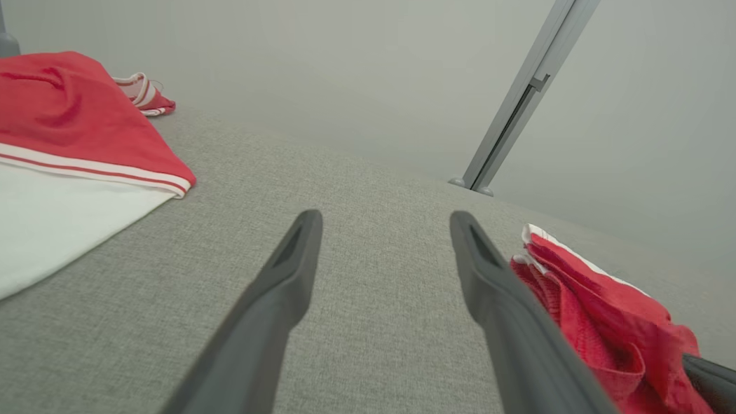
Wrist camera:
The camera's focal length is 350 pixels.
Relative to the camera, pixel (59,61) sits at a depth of 28.9 cm.
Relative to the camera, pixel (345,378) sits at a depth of 19.3 cm.
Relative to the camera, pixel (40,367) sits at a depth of 16.3 cm.
